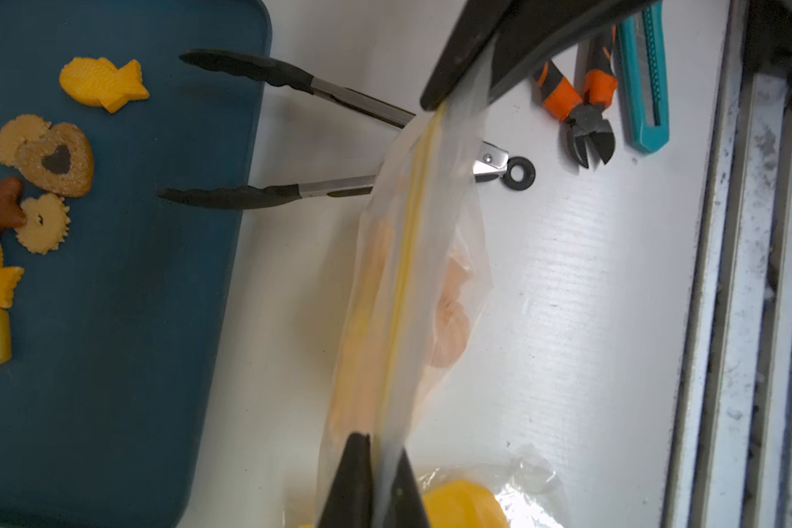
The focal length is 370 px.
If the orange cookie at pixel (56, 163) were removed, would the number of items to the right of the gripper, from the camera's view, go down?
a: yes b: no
b
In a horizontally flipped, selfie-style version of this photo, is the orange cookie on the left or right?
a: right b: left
a
